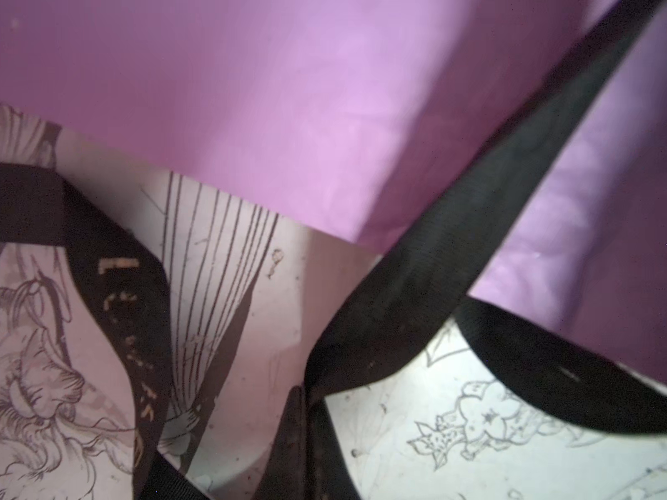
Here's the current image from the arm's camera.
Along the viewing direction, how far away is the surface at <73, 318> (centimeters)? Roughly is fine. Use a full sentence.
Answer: The picture puts the surface at <73, 318> at a depth of 9 centimeters.
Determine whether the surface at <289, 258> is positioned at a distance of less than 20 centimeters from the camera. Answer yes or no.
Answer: Yes
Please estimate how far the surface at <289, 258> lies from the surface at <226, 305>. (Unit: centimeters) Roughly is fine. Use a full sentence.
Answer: The direct distance between the surface at <289, 258> and the surface at <226, 305> works out to 3 centimeters.
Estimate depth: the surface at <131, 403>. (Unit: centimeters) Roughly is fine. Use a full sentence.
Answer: Relative to the camera, the surface at <131, 403> sits at a depth of 10 centimeters.
